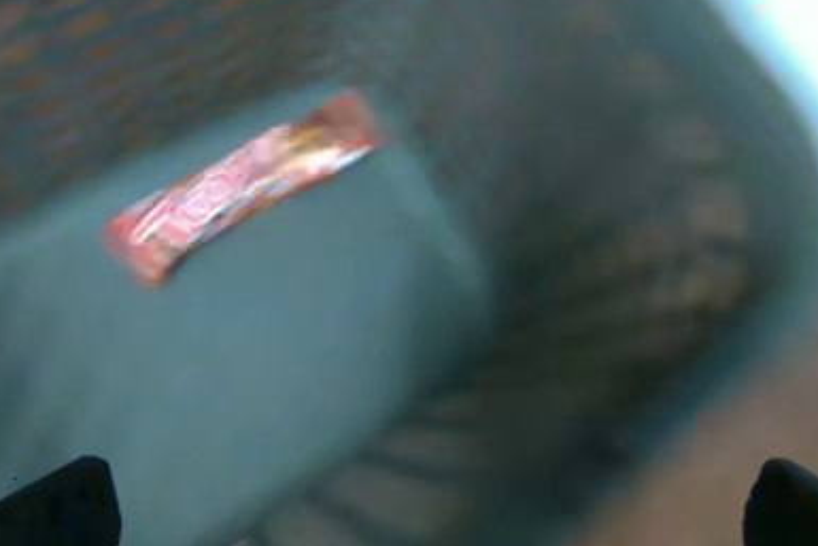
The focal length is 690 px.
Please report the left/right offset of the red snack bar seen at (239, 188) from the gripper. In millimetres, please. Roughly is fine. left by 118
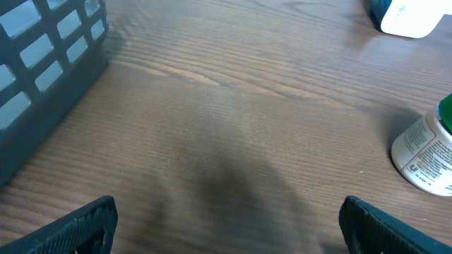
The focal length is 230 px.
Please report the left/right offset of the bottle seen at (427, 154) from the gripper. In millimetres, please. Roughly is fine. right by 165
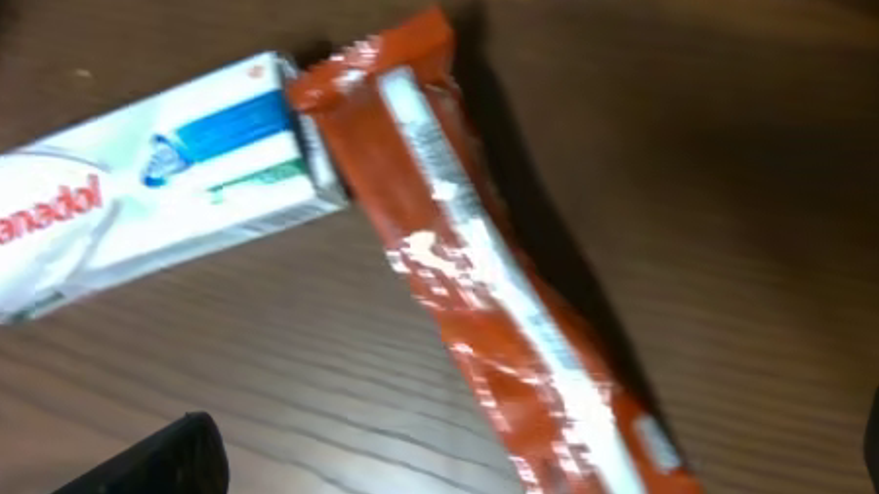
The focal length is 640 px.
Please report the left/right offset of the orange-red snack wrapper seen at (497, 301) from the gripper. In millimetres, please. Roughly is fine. left by 10
